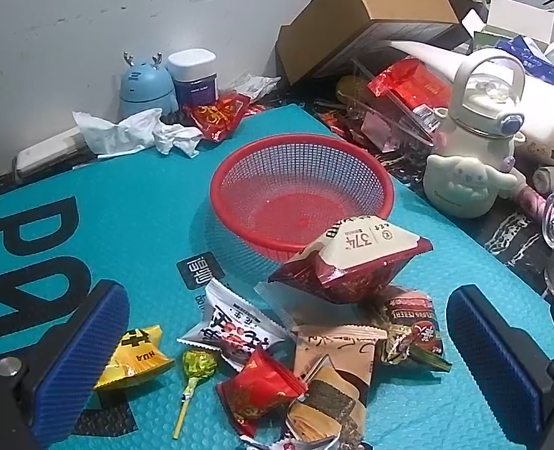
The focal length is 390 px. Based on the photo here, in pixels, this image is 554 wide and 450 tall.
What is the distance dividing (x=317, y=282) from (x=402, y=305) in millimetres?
69

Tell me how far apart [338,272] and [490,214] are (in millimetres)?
306

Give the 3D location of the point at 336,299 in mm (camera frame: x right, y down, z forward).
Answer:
(45, 57, 285)

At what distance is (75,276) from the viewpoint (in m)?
0.353

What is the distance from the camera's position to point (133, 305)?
1.098 ft

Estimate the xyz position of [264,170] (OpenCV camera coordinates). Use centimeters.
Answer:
(-1.5, -6.3, 43.8)

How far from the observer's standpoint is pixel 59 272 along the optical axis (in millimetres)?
354

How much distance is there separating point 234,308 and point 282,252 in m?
0.062

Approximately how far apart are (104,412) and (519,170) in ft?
1.913

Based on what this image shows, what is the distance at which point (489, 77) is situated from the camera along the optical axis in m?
0.347

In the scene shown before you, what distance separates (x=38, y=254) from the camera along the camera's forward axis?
368 millimetres

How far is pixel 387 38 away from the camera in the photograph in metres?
0.530

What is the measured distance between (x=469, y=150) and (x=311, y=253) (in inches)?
8.56

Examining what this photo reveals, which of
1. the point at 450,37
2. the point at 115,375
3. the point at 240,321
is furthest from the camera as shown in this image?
the point at 450,37

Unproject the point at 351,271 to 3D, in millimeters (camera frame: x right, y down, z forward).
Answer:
(46, 30, 237)

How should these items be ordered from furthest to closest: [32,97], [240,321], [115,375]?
[32,97], [240,321], [115,375]

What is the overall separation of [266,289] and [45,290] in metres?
0.226

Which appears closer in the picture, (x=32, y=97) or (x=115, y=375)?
(x=115, y=375)

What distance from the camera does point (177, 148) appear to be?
51.2 cm

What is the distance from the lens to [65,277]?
35.0 centimetres

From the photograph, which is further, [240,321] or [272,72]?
[272,72]

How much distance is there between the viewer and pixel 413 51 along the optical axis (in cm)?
47.9

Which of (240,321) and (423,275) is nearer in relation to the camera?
(240,321)
